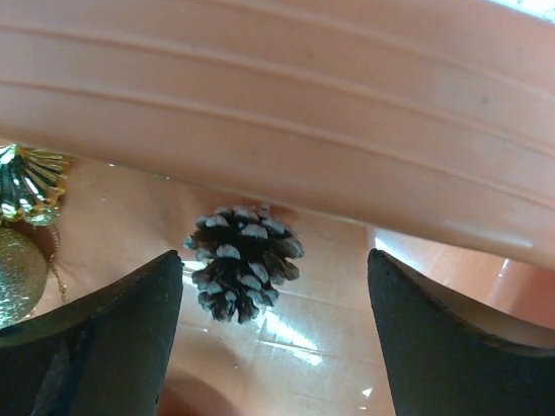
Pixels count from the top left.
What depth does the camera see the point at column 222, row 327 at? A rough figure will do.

Maybe 18cm.

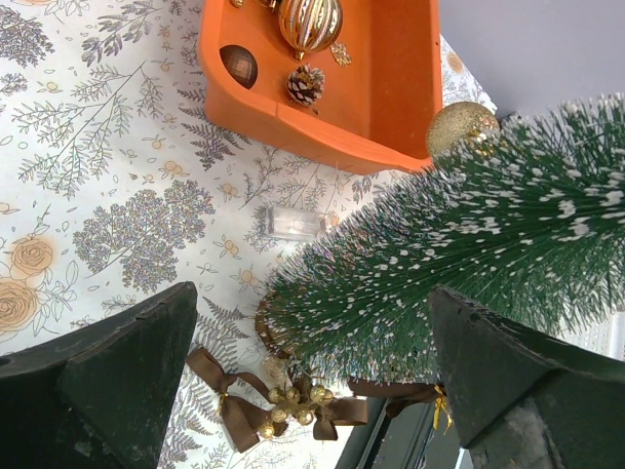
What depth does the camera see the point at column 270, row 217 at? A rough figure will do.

Maybe 43cm.

